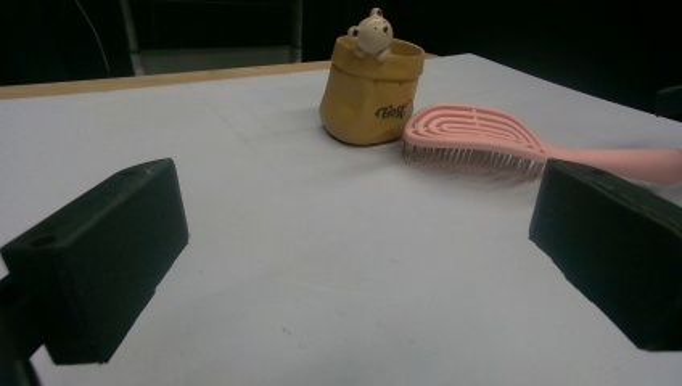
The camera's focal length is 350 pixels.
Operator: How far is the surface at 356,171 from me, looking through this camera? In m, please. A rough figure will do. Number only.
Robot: 0.27
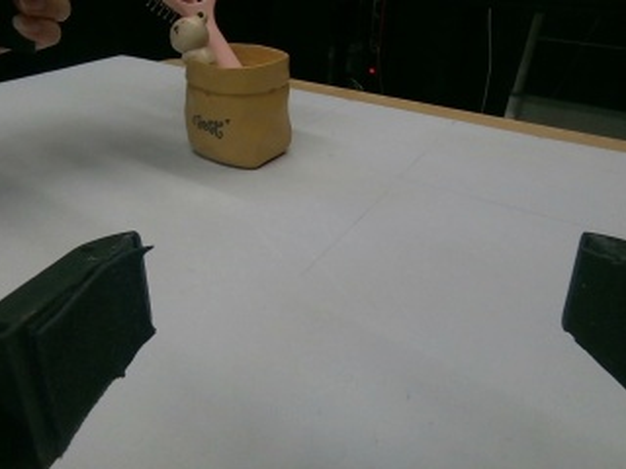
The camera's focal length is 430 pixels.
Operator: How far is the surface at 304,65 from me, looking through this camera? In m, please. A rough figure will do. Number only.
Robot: 1.57
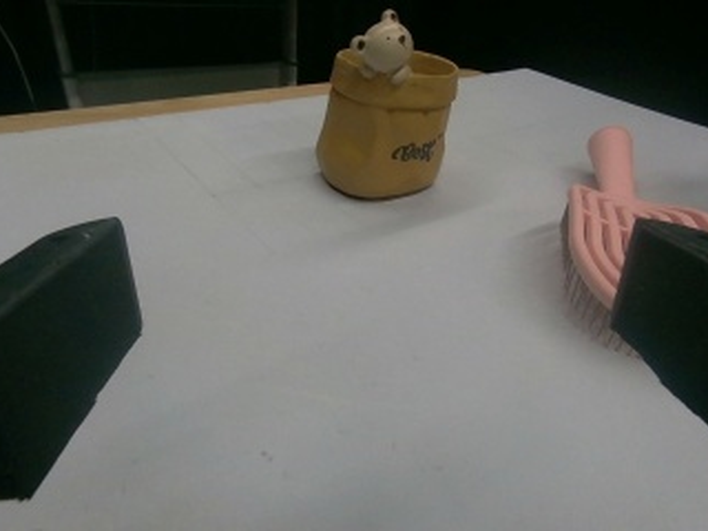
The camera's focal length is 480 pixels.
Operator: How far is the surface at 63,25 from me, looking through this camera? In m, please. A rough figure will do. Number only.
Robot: 1.37
